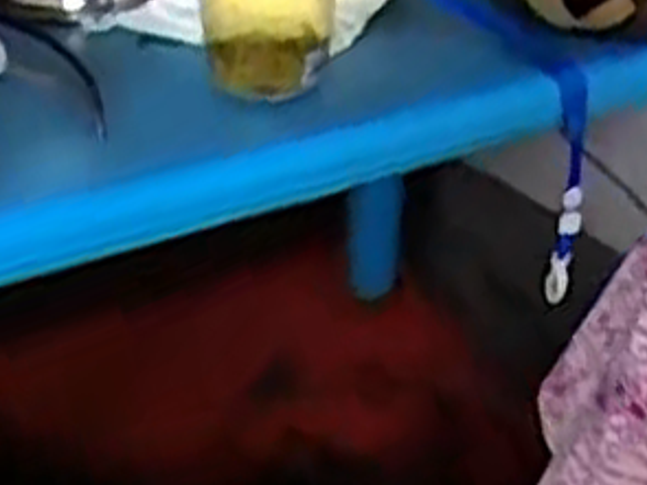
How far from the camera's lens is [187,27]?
0.968 meters

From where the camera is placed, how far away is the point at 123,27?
957 millimetres

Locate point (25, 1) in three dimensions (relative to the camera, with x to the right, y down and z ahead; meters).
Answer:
(-0.195, -0.158, 0.975)

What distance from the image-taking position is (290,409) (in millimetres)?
1471

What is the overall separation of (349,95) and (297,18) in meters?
0.057

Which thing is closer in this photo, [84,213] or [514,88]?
[84,213]

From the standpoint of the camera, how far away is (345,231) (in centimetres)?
153.2

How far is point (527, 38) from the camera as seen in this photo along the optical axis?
0.909 m

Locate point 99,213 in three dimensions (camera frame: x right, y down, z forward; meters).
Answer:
(-0.113, -0.014, 0.759)

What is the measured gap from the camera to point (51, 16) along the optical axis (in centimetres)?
96.3

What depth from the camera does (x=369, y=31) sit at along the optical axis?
0.952 metres

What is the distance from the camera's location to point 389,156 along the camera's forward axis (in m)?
0.869

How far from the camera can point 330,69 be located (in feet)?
2.893

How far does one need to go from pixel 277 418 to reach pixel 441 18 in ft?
1.908

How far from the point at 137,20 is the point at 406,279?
2.210 ft

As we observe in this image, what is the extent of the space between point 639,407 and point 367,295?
1.206 meters

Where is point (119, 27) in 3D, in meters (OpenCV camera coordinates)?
(-0.130, -0.137, 0.955)

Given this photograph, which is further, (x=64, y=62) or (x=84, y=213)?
(x=64, y=62)

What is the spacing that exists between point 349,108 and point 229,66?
7.6cm

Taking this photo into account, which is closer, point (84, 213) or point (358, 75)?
point (84, 213)

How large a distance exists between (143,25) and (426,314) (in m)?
0.689
